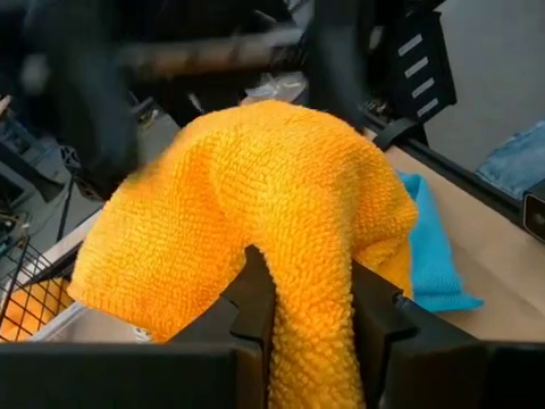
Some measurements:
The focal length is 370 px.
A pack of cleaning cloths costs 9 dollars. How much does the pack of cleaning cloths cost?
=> The pack costs 9 dollars.
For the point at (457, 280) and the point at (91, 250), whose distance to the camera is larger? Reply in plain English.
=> Depth comparison of the point at (457, 280) and the point at (91, 250): the farther is the point at (457, 280).
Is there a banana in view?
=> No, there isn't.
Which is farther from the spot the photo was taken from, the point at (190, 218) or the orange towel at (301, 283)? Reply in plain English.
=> From the camera's viewpoint, the farther of the point at (190, 218) and the orange towel at (301, 283) is the point at (190, 218).
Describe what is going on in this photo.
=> A black gripper is holding a fluffy orange cloth above a tan tabletop. A blue cloth lies on the table behind it, and a black wire basket with something orange inside is at the left. Dark, blurry equipment fills much of the background.
